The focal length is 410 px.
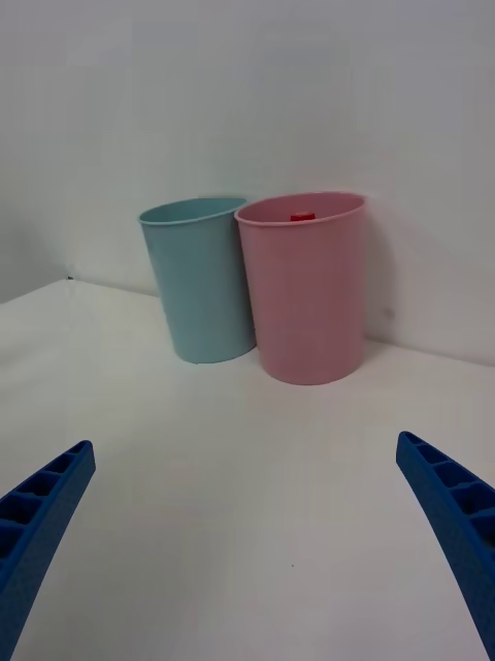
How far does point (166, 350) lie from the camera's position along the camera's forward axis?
0.674 metres

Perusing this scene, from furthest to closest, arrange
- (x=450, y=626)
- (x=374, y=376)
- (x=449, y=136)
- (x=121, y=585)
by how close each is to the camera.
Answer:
1. (x=374, y=376)
2. (x=449, y=136)
3. (x=121, y=585)
4. (x=450, y=626)

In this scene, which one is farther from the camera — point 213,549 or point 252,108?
point 252,108

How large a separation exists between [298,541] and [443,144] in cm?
44.7

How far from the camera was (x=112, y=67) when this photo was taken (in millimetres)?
688

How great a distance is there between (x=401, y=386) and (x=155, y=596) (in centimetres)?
36.2

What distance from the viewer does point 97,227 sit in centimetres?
92.0

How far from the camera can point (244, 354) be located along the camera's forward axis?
0.631 meters

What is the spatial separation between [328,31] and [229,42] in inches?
5.79

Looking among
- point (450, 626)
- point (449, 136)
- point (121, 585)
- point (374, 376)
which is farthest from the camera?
point (374, 376)

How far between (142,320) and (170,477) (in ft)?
1.362

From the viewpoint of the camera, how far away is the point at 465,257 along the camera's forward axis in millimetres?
494

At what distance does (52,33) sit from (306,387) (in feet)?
2.580

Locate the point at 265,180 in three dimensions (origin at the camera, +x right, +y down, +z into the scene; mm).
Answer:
(34, -231, 611)

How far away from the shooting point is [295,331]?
0.509 meters

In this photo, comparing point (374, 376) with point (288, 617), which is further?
point (374, 376)

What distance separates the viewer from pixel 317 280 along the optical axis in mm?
470

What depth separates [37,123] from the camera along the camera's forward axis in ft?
2.892

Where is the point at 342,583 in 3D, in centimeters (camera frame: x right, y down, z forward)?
(7.8, 19.6, 31.5)

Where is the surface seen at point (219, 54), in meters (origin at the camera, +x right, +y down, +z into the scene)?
(-0.034, -0.394, 0.565)

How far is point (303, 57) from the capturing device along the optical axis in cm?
50.2

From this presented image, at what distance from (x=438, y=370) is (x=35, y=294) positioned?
92.6 cm
